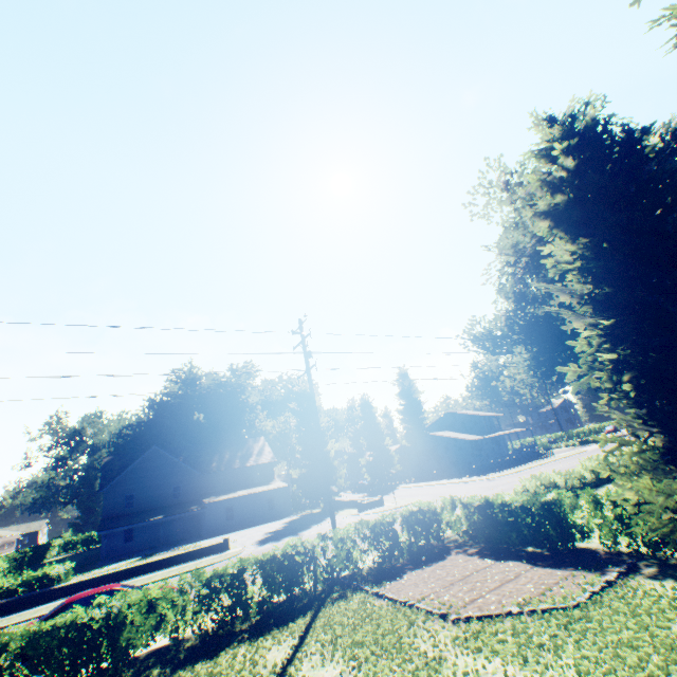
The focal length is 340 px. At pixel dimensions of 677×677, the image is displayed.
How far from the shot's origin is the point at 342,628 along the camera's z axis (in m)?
9.20

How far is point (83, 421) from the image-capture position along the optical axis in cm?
7575

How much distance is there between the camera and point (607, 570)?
31.2 feet

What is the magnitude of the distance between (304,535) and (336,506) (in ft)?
51.3

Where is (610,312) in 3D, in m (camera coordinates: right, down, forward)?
(6.47, -0.62, 8.04)

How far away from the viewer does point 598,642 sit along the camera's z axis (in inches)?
256

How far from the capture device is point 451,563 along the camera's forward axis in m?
12.7

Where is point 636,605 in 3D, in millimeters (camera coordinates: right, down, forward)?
(6525, 5853, 7418)

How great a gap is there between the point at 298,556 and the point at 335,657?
5496mm

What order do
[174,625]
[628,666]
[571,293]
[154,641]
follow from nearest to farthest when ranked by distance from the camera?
1. [628,666]
2. [571,293]
3. [154,641]
4. [174,625]

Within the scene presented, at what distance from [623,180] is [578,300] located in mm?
3092

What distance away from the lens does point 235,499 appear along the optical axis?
1582 inches

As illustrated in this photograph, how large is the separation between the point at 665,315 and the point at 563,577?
25.7ft

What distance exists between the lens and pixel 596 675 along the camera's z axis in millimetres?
5719

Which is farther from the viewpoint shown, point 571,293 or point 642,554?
point 642,554

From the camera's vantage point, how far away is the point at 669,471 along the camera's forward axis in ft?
22.9

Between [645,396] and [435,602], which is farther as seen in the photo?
[435,602]

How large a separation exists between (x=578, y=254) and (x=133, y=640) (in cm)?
1570

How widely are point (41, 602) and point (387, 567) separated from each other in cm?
2127

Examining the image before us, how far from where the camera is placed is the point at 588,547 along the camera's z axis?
37.7 feet

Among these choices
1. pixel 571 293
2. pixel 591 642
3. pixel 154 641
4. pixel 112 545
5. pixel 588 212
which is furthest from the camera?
pixel 112 545

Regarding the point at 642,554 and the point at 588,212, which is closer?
the point at 588,212

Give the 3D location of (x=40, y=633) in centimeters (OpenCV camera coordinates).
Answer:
(-775, 766, 880)
